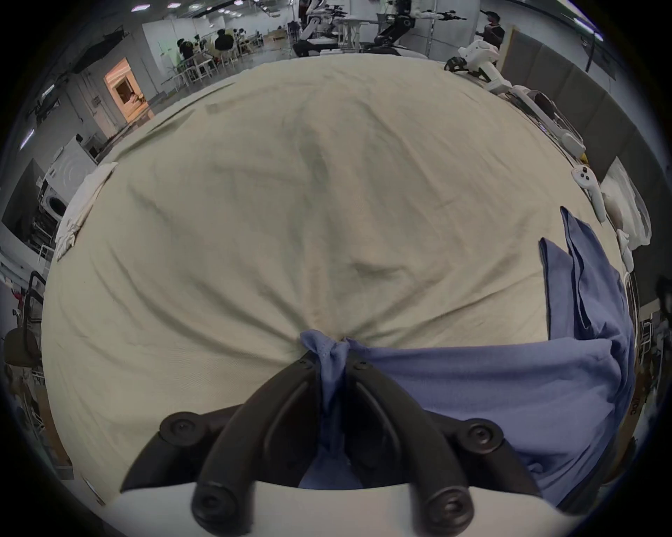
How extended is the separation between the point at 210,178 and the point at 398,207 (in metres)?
0.16

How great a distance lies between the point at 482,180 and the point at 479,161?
1.14 inches

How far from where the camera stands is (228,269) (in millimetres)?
112

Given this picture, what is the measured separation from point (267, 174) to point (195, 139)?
16.3cm

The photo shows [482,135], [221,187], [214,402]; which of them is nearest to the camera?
[214,402]

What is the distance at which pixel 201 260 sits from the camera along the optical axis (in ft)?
0.37

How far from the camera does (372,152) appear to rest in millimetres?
145

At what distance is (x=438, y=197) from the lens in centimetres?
13.1

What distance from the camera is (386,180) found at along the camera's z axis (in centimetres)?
13.2

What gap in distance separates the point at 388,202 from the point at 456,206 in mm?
57

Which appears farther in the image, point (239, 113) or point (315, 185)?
point (239, 113)

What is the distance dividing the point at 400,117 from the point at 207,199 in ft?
0.70

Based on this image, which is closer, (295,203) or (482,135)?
(295,203)

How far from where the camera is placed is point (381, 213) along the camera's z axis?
0.428 feet

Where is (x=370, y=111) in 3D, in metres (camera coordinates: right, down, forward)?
(0.038, -0.181, 0.177)

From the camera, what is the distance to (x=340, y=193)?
0.419ft

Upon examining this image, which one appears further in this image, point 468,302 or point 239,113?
point 239,113

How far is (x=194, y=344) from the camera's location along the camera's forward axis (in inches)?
3.98

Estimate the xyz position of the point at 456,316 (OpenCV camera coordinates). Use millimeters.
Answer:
(79, 31, 113)

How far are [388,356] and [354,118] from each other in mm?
217

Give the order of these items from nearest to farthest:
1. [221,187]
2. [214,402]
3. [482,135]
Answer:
[214,402] < [221,187] < [482,135]

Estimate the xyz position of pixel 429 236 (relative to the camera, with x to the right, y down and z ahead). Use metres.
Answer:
(0.064, -0.023, 0.126)

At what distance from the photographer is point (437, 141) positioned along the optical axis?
15.5 cm
